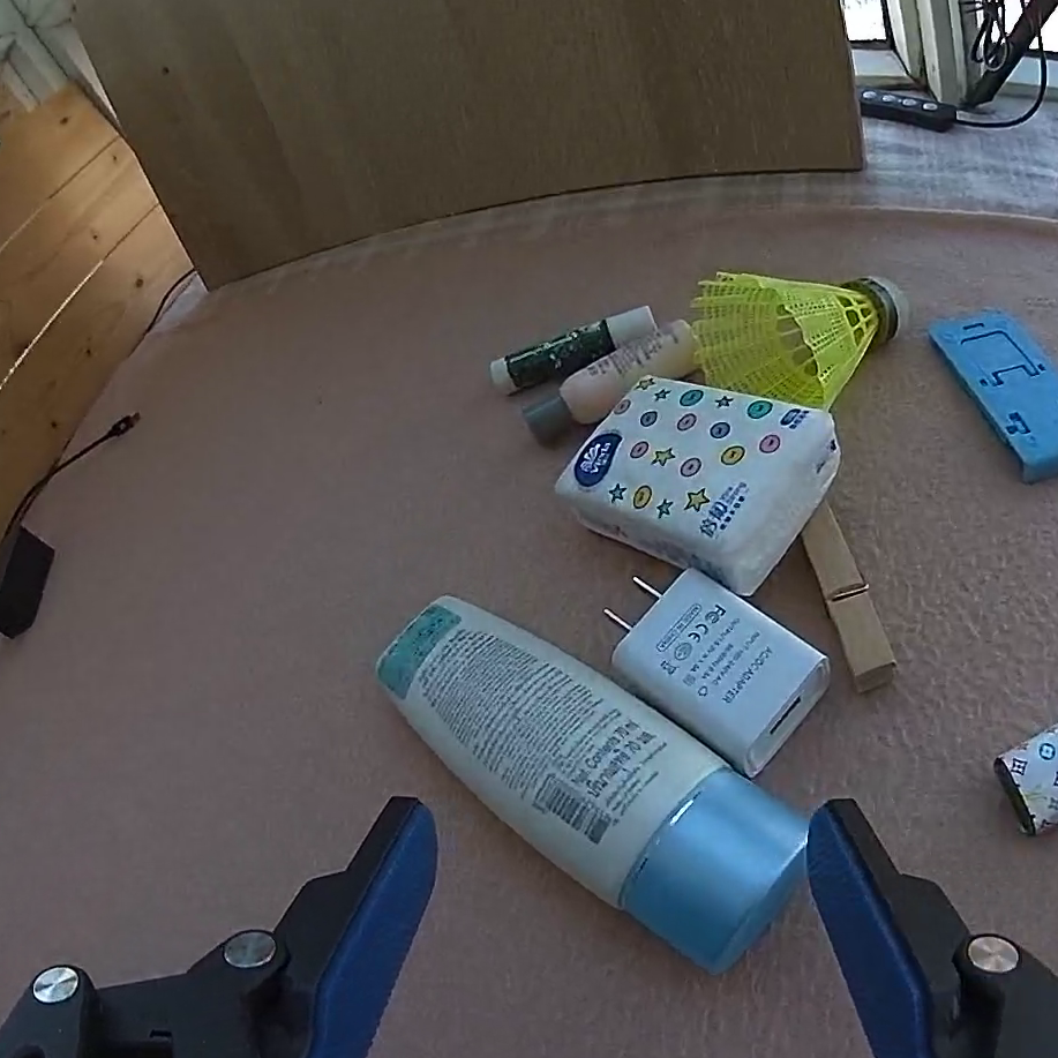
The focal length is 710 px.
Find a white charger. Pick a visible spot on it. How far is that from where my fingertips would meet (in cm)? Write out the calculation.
Where the fingertips would meet: at (624, 822), depth ~ 12.9 cm
White charger: at (707, 660), depth ~ 18.0 cm
Forward = object depth - fingertip depth = 18.0 - 12.9 = 5.1 cm
Right of the fingertips ~ 2.2 cm
Down from the fingertips ~ -2.8 cm
Total distance = sqrt(forward**2 + right**2 + down**2) = sqrt(5.1**2 + 2.2**2 + (-2.8)**2) = 6.2 cm
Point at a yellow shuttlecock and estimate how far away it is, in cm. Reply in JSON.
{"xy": [772, 337], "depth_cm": 20.2}
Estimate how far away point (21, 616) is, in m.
0.355
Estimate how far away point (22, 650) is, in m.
0.355
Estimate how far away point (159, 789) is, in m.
0.254
